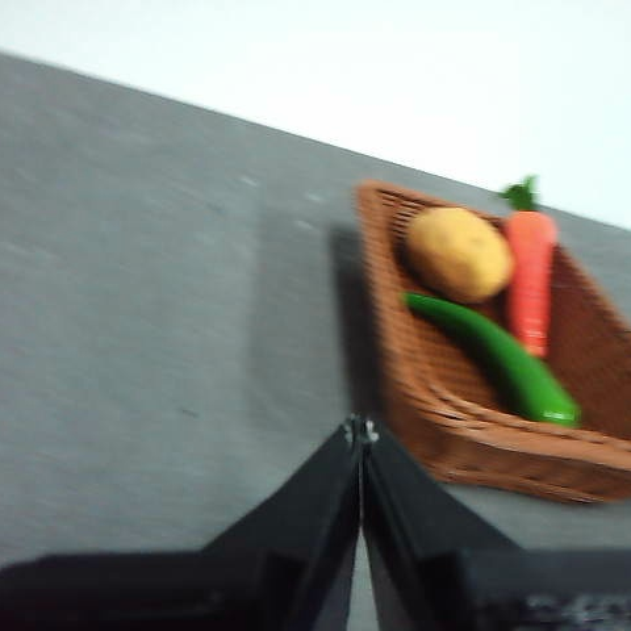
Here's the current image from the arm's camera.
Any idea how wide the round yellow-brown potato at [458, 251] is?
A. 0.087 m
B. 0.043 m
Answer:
A
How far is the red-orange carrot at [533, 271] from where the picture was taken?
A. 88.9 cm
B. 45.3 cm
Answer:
B
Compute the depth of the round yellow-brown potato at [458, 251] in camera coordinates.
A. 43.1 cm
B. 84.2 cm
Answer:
A
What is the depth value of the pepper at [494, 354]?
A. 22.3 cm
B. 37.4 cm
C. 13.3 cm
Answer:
B
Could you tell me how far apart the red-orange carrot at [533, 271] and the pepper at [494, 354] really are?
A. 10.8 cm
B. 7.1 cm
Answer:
A
